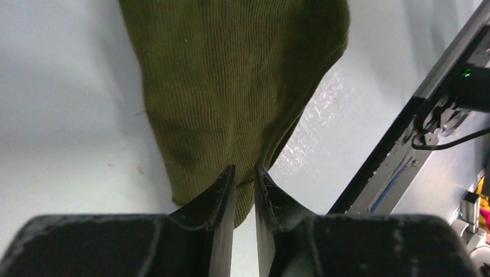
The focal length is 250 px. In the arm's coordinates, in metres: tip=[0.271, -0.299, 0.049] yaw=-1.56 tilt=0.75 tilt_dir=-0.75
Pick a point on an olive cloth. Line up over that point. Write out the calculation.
Olive cloth: at (237, 56)
Going straight down, the gripper lands at: (224, 156)
Error right in the image: about 0.013 m
Error up in the image: about 0.064 m
Image right, in the arm's axes = (cos(yaw), sin(yaw)) = (cos(-1.56), sin(-1.56)) = (0.011, -1.000)
Image up, in the arm's axes = (-sin(yaw), cos(yaw)) = (1.000, 0.011)
Move = error right * image right + error up * image up = 0.013 * (0.011, -1.000) + 0.064 * (1.000, 0.011) = (0.064, -0.012) m
New position = tip + move = (0.271, -0.299) + (0.064, -0.012) = (0.335, -0.311) m
Length of the move = sqrt(0.064^2 + (-0.012)^2) = 0.065 m
Lined up before moving (within 0.02 m)? 0.065 >= 0.02, so no
